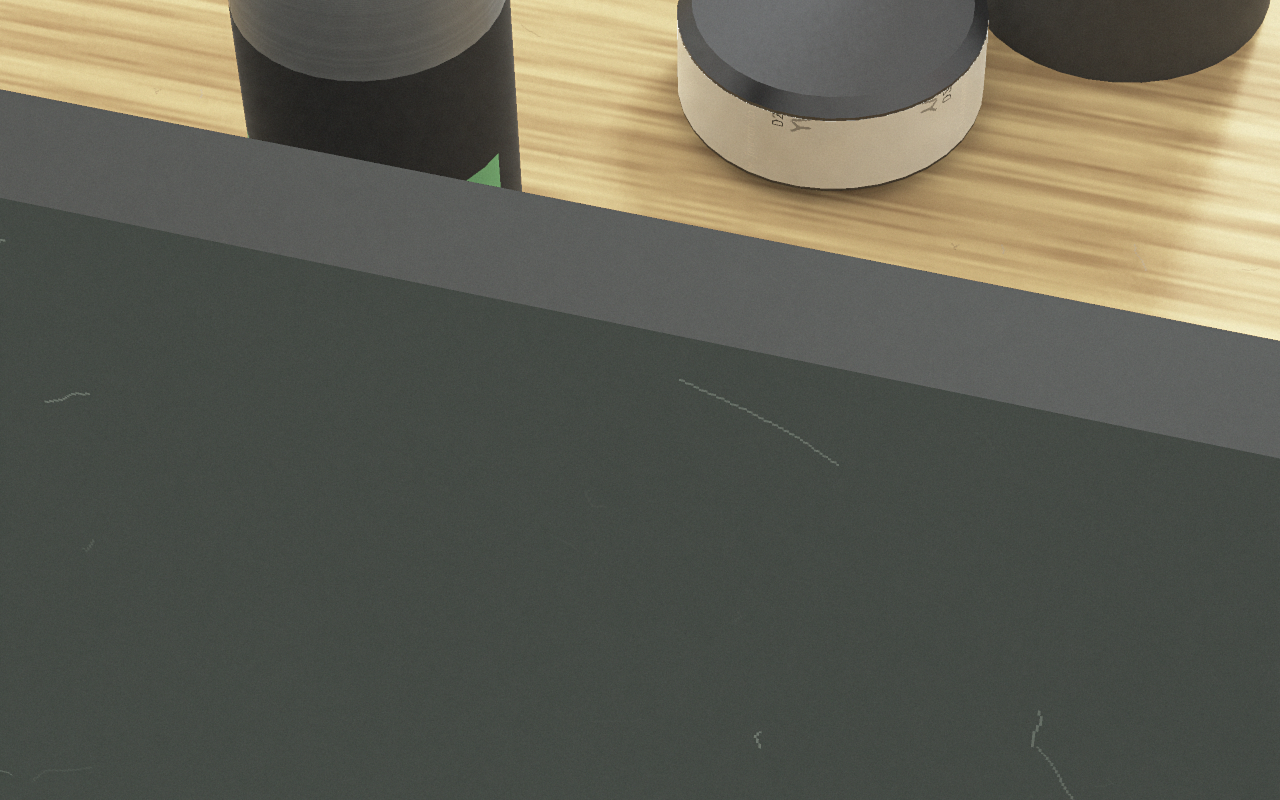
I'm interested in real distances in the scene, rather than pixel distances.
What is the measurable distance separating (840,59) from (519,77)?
100 mm

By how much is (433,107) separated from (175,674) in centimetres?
26.5

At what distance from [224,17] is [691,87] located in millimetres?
145

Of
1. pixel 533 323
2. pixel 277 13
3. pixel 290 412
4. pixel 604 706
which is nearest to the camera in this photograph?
pixel 533 323

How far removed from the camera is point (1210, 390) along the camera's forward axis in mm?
425

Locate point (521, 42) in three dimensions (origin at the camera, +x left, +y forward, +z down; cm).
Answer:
(3.4, 94.4, -10.2)

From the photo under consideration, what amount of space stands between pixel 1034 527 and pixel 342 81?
348 millimetres

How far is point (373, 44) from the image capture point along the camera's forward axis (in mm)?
746

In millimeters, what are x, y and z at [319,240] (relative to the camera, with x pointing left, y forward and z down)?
(43, 445, -21)

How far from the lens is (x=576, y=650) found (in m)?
0.491

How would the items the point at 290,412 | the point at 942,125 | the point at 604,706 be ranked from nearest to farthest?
1. the point at 290,412
2. the point at 604,706
3. the point at 942,125

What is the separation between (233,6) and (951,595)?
0.356 meters

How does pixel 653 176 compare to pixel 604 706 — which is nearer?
pixel 604 706

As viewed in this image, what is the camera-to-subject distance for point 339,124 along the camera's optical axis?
76.5 cm

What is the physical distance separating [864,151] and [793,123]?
2.1cm

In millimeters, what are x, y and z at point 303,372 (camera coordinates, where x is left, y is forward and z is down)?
(47, 461, -4)

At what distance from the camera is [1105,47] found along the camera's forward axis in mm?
919

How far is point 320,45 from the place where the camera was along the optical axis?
74.7cm

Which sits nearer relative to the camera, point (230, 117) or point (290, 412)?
point (290, 412)

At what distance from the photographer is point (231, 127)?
36.32 inches

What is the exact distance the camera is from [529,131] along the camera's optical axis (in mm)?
919

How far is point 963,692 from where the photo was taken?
471 millimetres
